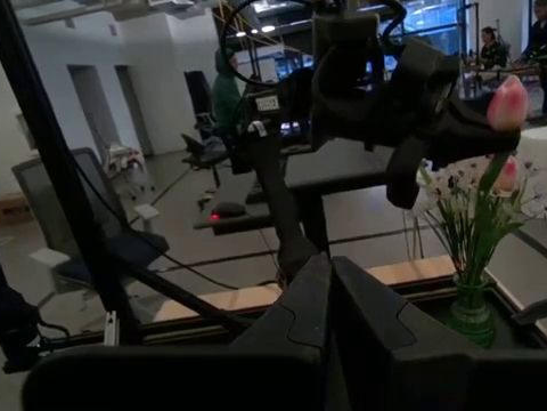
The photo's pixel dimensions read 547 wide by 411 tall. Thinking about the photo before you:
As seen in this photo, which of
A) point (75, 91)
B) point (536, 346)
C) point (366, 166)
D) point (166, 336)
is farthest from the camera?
point (75, 91)

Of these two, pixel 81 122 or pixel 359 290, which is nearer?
pixel 359 290

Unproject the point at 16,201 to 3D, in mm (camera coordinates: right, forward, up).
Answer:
(-3230, 4834, 48)

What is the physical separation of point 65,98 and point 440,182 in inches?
228.21

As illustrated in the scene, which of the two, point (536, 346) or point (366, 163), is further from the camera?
point (366, 163)

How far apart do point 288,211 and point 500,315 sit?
0.426m

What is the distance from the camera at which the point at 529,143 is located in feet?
8.025

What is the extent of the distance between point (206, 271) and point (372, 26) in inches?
108.16

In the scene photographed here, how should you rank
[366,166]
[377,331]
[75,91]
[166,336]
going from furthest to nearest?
[75,91]
[366,166]
[166,336]
[377,331]

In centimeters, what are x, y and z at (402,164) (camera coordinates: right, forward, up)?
(11.6, 32.7, 3.6)

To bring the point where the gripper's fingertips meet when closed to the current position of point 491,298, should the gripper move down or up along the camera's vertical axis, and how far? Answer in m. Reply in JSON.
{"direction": "down", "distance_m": 0.158}

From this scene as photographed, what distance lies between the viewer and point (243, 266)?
2.885 metres

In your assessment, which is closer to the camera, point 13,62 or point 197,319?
point 13,62

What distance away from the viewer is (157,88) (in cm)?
562.6

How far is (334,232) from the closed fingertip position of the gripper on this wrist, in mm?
3083

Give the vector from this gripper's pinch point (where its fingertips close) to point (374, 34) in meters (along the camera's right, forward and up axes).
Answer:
(0.082, 0.252, 0.187)

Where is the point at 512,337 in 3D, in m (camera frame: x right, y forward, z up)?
(0.397, 0.588, -0.219)

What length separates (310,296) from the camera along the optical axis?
76 mm

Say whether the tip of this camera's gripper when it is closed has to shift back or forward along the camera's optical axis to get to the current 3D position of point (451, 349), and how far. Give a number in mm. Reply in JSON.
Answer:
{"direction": "back", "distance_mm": 55}

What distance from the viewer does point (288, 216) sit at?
694 millimetres

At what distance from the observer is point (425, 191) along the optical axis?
497mm

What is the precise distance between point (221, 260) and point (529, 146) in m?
2.426

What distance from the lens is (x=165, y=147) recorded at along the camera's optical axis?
5820 mm

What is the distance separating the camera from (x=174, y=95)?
564.9 cm

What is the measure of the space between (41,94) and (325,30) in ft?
1.603

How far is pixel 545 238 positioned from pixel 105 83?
5.563 m

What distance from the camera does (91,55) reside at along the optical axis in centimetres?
531.8
